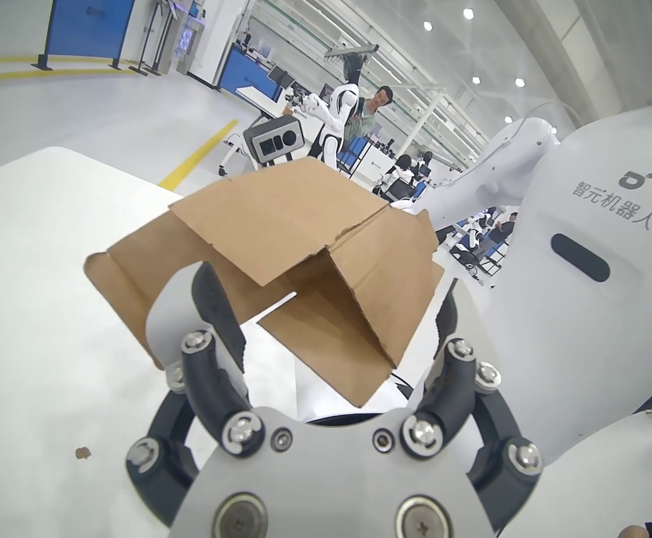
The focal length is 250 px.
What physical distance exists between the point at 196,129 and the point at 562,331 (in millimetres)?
3663

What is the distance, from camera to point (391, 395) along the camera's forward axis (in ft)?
2.796

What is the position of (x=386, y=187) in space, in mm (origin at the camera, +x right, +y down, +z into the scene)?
(874, -1335, 3982)

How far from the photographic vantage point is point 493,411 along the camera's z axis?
7.3cm

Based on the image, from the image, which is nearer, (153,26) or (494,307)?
(494,307)

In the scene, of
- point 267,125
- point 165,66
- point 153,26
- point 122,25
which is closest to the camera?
point 267,125

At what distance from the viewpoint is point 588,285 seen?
0.222 meters

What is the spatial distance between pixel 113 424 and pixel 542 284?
501 mm

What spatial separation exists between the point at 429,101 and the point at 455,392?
6.721m

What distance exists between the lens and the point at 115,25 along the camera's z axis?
2.470 m

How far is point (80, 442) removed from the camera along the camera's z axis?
21.6 cm

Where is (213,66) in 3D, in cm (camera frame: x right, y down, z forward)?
(-225.6, -378.4, 432.7)

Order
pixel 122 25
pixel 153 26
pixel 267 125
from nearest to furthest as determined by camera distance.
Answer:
pixel 267 125 < pixel 122 25 < pixel 153 26

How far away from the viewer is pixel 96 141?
1643 millimetres

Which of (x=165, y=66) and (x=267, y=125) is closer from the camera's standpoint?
(x=267, y=125)

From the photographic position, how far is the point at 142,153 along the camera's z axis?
1.872 metres

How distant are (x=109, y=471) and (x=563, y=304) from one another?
19.25 inches

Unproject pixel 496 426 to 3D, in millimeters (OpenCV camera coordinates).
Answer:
(49, 47, 70)

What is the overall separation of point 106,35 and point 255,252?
4389mm

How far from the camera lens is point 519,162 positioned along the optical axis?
367 mm

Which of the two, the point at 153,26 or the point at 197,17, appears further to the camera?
the point at 197,17

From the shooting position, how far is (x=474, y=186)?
431 millimetres
